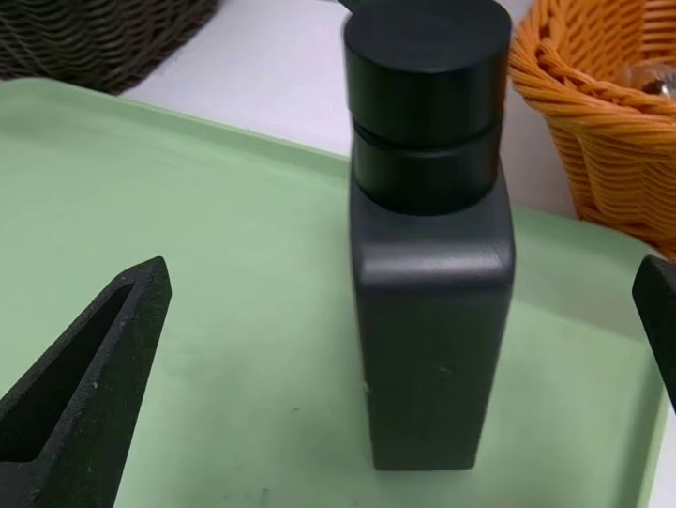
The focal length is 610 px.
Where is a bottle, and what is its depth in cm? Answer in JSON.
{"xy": [423, 34], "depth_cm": 10.9}
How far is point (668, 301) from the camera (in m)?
0.107
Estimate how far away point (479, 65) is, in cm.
10.4
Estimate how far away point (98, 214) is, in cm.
29.1
